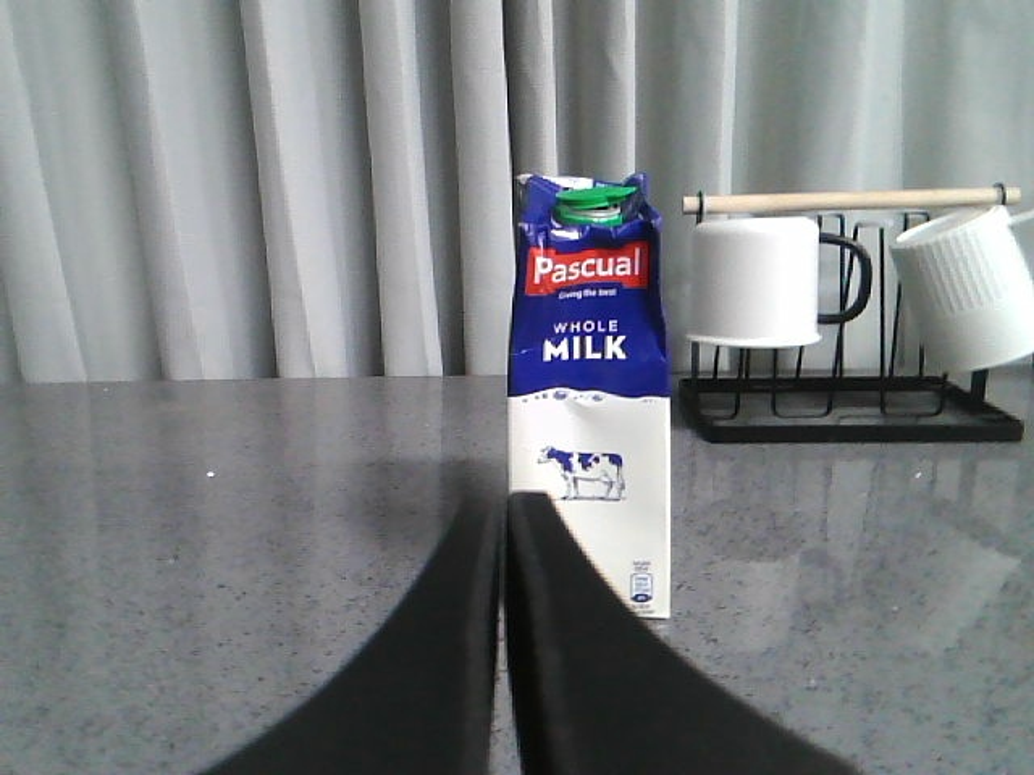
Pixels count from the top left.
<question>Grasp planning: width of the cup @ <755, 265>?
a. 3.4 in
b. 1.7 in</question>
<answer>a</answer>
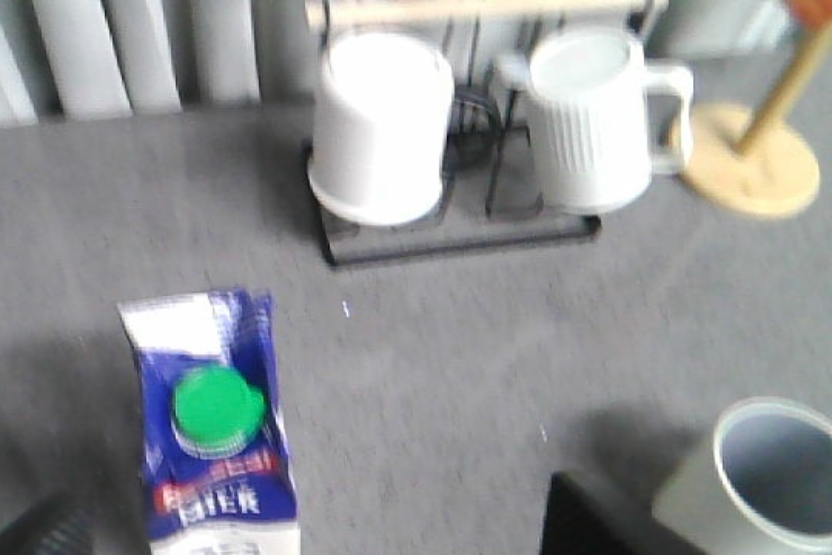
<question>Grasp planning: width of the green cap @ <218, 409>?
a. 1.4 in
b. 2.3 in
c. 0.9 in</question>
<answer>a</answer>
